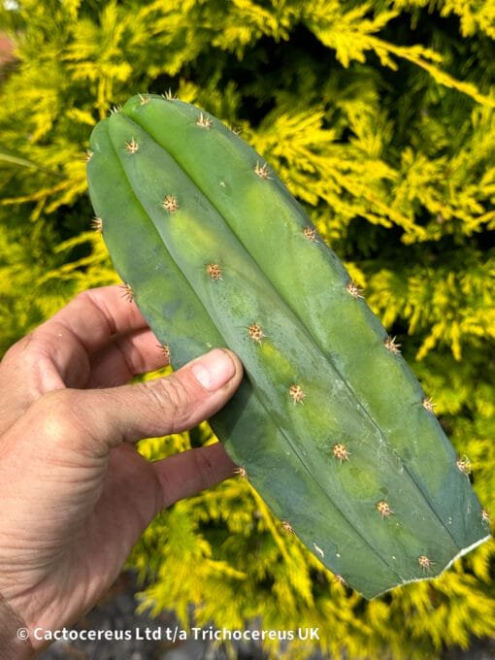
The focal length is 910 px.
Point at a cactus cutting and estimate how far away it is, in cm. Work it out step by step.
Position in the image: (285, 344)
Edges: (122, 111), (437, 573)
Size in the image = √((437 − 122)² + (573 − 111)²) = 559 px
Physical size ≈ 22.0 cm
Distance = focal length × physical size ÷ size in the image = 910 × 22.0 ÷ 559 = 35.8 cm
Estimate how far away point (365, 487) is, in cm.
35.2
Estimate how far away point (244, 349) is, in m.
0.354
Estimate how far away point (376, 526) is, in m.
0.354
